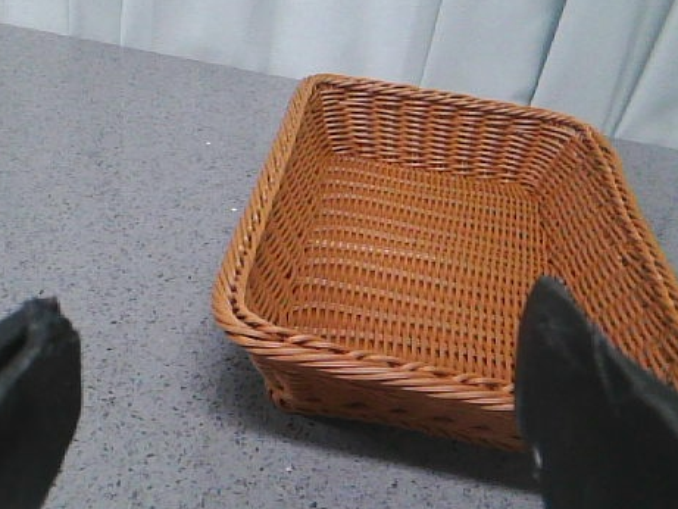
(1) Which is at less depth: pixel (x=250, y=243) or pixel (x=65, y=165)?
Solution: pixel (x=250, y=243)
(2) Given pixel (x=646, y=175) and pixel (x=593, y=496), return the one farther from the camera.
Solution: pixel (x=646, y=175)
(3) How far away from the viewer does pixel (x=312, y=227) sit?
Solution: 49 centimetres
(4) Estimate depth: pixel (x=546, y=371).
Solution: 10 centimetres
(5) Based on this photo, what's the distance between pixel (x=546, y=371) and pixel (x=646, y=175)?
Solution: 65 centimetres
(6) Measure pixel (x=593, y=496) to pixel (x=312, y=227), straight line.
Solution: 41 centimetres
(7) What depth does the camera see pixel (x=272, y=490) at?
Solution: 33 centimetres
